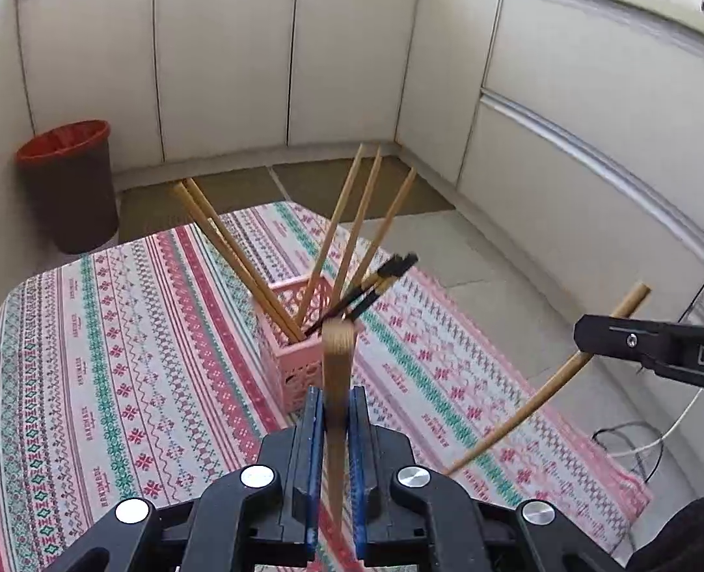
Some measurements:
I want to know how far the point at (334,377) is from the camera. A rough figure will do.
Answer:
11 cm
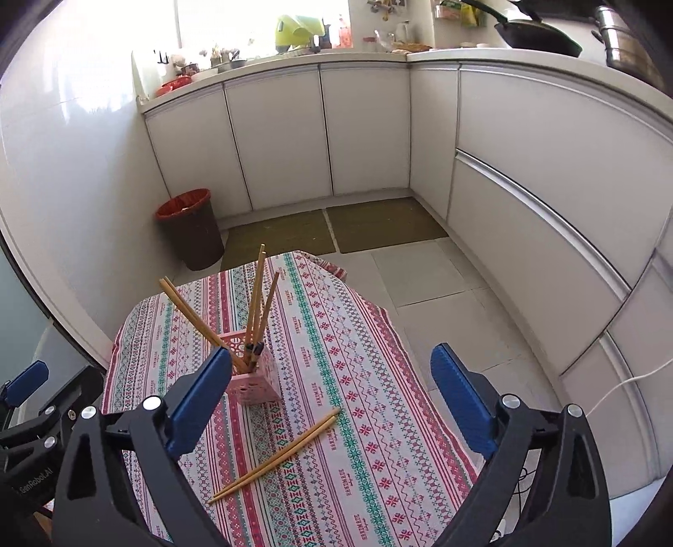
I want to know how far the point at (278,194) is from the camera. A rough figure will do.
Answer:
117 cm
